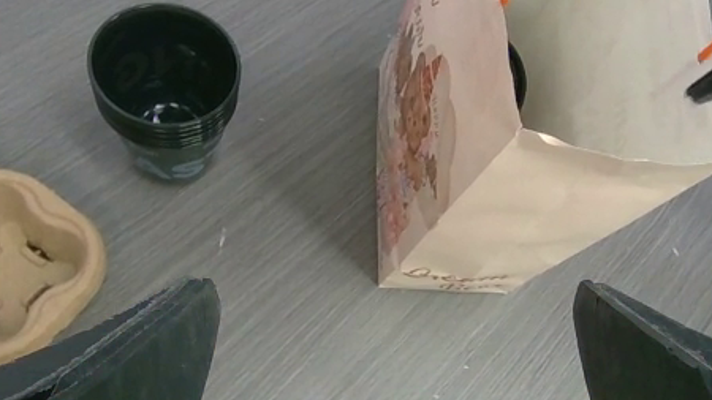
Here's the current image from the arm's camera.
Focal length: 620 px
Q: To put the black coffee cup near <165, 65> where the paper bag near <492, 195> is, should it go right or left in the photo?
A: Right
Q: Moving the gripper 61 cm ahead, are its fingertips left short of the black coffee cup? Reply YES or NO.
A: NO
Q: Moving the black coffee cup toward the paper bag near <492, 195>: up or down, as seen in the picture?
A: Down
